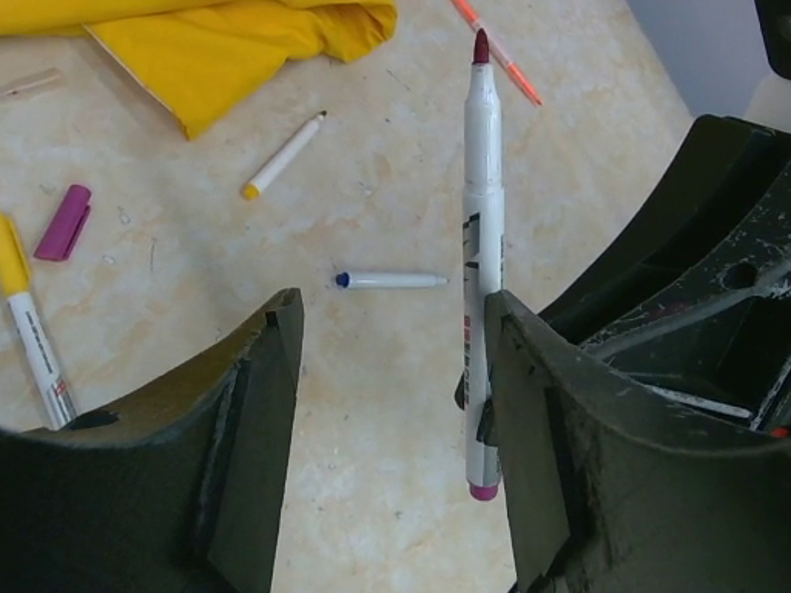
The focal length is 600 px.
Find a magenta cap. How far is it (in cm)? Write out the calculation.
Location: (62, 224)
Edge pixels: (48, 261), (87, 186)
Apparent size = √((87 − 48)² + (261 − 186)²) = 85 px
Actual size ≈ 4.3 cm
Depth = focal length × actual size ÷ apparent size = 600 × 4.3 ÷ 85 = 30.4 cm
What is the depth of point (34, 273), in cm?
29.0
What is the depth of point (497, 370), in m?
0.130
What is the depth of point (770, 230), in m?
0.160
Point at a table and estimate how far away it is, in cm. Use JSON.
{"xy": [384, 205], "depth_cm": 41.4}
